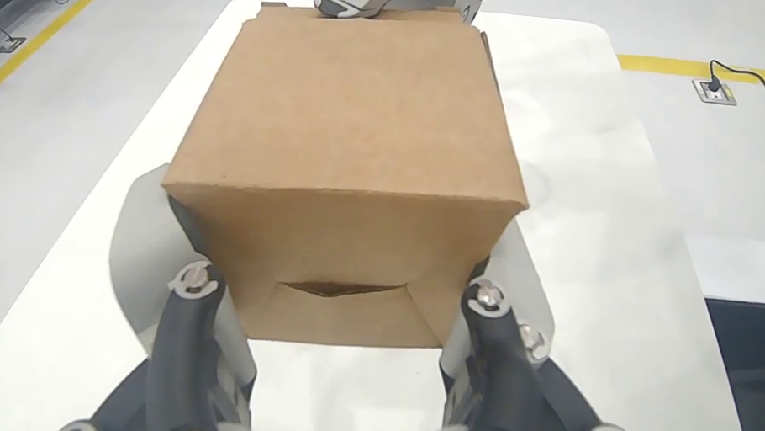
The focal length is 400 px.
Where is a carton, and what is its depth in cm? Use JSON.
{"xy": [344, 166], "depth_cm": 8.9}
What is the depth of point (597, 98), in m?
0.491
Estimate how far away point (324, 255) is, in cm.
10.0
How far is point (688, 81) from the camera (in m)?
1.380
